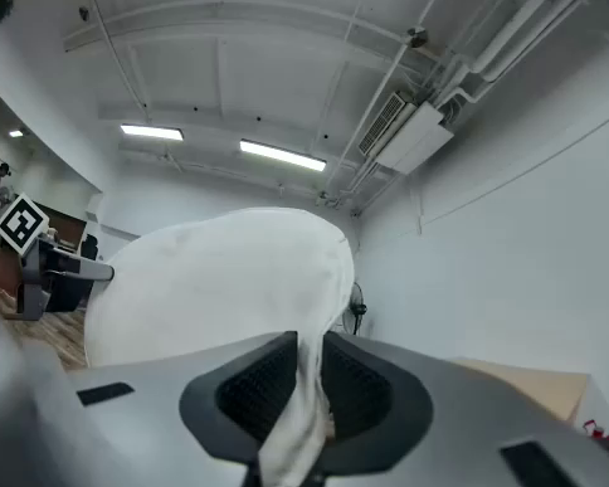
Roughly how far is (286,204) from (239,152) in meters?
1.334

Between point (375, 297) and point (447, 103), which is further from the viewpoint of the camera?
point (375, 297)

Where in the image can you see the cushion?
(218, 282)

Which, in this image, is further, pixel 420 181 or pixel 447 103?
pixel 420 181

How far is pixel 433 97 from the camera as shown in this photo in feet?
4.274

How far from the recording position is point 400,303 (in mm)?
2133

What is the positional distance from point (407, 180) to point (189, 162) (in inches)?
154.01

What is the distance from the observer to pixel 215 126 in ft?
8.278

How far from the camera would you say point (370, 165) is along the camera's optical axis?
2.612 m

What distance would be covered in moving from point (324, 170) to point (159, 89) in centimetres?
303.8

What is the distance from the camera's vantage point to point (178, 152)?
10.441 ft

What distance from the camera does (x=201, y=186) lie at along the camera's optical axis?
3535mm

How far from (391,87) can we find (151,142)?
425.0cm

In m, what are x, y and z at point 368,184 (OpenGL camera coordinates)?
(1.125, 1.048, -3.172)

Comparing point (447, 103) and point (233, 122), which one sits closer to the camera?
point (447, 103)

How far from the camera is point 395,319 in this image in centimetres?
215.0

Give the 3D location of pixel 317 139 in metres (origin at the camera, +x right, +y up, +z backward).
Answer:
(0.194, 1.552, -2.593)

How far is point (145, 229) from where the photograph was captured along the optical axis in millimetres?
3112
